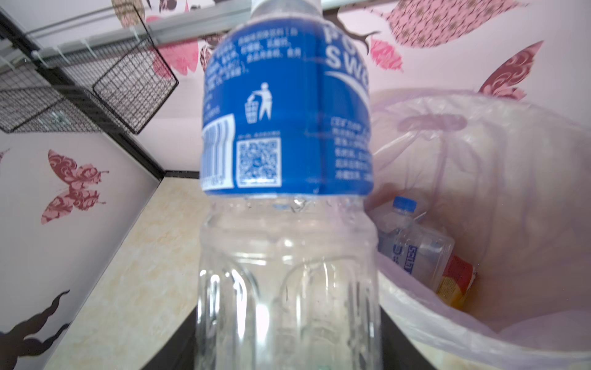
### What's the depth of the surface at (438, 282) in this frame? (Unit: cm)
32.9 centimeters

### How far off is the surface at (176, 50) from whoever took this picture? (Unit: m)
0.432 meters

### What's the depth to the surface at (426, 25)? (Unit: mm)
317 millimeters

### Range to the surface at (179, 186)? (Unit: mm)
731 millimeters

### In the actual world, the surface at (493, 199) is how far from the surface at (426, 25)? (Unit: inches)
10.4 inches

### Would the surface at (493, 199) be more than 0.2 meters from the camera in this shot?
Yes

